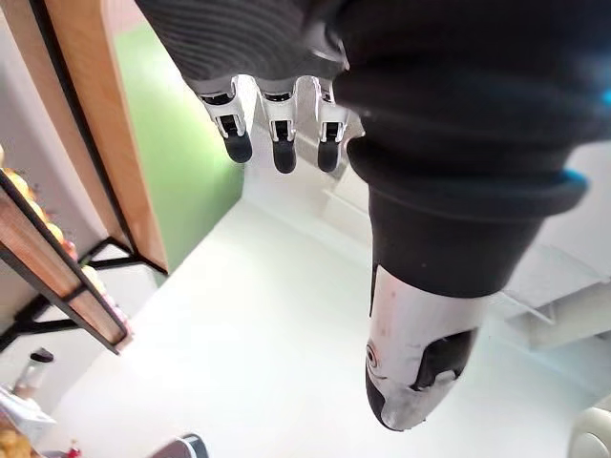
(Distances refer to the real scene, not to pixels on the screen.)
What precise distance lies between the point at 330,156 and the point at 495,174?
137 mm

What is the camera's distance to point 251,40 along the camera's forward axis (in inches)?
2.72

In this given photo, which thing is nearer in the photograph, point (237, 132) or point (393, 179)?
point (393, 179)

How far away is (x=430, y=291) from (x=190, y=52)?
8.7 centimetres

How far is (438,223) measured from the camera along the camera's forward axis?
63 mm

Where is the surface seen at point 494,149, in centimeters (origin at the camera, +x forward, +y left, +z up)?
(5.0, -3.1, 1.5)

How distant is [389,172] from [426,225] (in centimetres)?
1.5

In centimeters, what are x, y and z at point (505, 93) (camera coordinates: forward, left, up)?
(4.4, -2.9, 2.2)

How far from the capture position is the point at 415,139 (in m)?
0.05

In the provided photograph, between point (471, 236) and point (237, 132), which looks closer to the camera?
point (471, 236)

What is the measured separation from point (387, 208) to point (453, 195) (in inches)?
0.66

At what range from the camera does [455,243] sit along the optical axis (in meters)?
0.06

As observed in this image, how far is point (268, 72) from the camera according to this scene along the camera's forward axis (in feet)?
0.26

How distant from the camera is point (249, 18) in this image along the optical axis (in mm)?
63

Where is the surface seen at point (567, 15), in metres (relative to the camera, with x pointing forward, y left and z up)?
(0.037, -0.033, 0.029)

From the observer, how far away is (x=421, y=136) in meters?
0.05

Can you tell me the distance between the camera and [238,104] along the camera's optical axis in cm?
14.0

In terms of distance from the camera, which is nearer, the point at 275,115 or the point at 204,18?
the point at 204,18

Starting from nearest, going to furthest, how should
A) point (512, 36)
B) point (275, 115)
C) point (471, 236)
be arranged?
point (512, 36) → point (471, 236) → point (275, 115)

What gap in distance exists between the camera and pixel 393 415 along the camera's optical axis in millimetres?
93

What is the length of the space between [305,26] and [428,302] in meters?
0.07

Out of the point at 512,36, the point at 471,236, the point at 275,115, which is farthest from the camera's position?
the point at 275,115

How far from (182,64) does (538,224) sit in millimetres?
98
